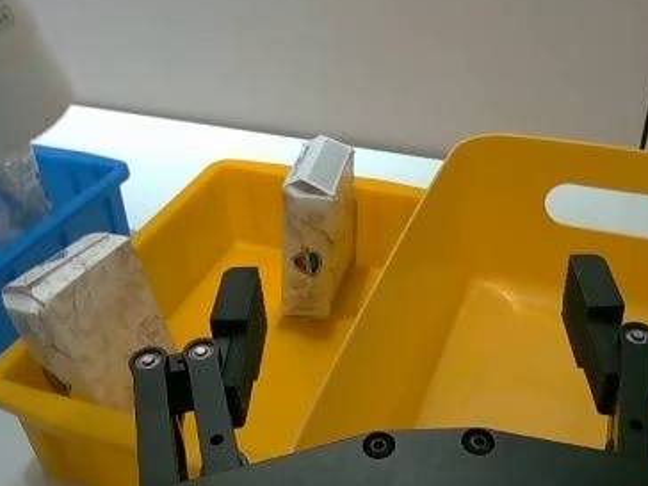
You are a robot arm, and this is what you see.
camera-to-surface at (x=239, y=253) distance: 531 millimeters.
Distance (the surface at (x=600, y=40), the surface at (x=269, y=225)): 272 millimeters.
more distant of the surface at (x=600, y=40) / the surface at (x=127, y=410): The surface at (x=600, y=40).
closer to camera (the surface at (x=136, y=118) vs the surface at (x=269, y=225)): The surface at (x=269, y=225).
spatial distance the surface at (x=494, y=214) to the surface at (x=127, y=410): 235 millimeters.
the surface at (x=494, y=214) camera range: 419 millimeters.
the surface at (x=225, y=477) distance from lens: 122 millimeters.
